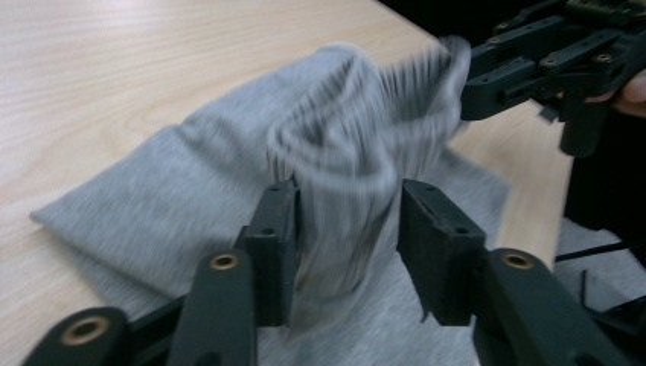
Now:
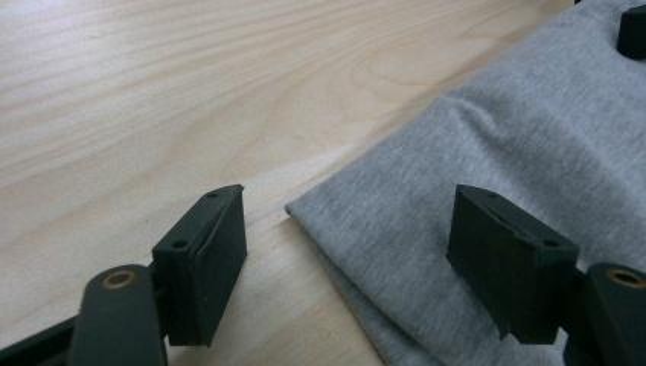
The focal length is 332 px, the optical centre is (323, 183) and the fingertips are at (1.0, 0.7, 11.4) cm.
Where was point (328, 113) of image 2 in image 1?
[99, 151]
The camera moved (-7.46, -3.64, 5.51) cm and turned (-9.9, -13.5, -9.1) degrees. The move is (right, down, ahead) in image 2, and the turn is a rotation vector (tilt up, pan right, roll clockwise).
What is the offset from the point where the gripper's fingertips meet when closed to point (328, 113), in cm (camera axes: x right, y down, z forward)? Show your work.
Same point in image 1: (99, 151)
Lens distortion: small
Corrected for the turn = (99, 151) rotated by (9.9, 13.5, 9.1) degrees = (204, 72)
Shift in x = 204 - 328 = -124 px
Pixels from centre = 204 - 323 = -119 px
Depth = (focal length * move right - pixels from centre * move ahead) / shift = (332 * (-7.46) - (-119) * 5.51) / (-124) = (-2476.72 - (-655.69)) / (-124) = -1821.03 / (-124) = 14.7 cm
Right of the camera = (x - centre x) * depth / focal length = (328 - 323) * 14.7 / 332 = 0.2 cm
Down from the camera = (y - centre y) * depth / focal length = (113 - 183) * 14.7 / 332 = -3.1 cm
Offset = (right, down, depth) - fingertips = (0.2, -3.1, 14.7) - (1.0, 0.7, 11.4) = (-0.8, -3.8, 3.3) cm
Between the fingers? no
